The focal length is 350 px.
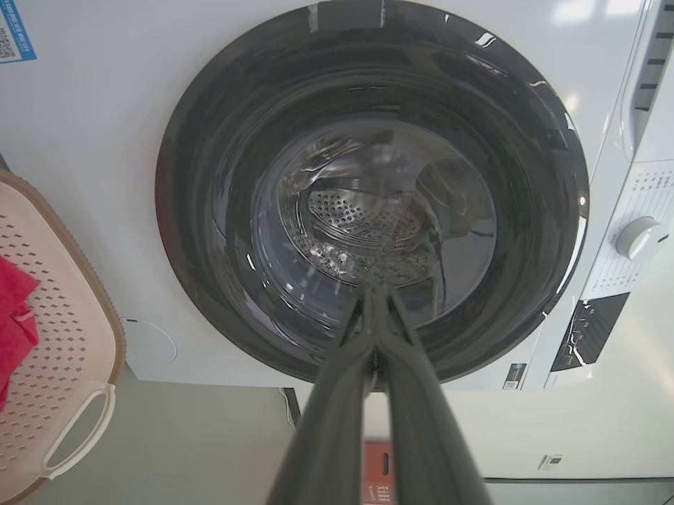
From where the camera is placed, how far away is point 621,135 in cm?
27.5

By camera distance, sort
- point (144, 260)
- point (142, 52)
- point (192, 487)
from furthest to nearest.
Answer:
point (192, 487), point (144, 260), point (142, 52)

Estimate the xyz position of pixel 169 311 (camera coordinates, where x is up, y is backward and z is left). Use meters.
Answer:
(-0.082, -0.494, 0.230)

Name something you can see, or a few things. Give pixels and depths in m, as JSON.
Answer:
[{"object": "basket", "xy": [63, 330], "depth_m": 0.415}]

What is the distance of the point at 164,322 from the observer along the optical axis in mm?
509

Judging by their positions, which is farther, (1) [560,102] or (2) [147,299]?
(2) [147,299]

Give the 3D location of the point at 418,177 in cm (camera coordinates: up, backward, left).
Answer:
(8.2, -36.2, -8.9)

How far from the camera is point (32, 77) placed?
1.114ft

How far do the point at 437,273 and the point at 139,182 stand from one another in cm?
36.2

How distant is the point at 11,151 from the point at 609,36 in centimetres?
58.9

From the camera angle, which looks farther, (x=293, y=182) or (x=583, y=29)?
(x=293, y=182)

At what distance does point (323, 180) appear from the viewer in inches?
14.87

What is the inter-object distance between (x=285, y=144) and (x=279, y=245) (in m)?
0.124

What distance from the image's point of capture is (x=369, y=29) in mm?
254

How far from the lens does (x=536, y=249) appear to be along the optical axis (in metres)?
0.344

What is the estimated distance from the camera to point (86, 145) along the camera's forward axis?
37.2 centimetres

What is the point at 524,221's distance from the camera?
1.100ft

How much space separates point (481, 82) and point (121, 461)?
769 millimetres
